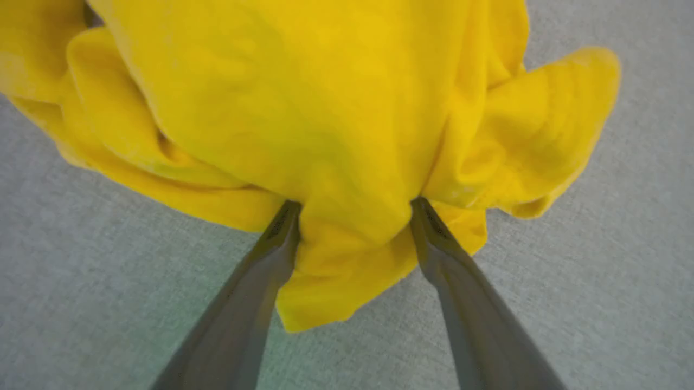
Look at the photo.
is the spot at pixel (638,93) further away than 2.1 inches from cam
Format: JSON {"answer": true}
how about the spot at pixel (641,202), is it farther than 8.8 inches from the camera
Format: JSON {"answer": false}
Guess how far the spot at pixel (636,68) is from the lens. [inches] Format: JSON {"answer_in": 5.1}
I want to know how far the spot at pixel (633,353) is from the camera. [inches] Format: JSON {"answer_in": 4.2}
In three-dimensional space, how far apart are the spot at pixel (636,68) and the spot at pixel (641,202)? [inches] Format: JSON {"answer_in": 2.8}
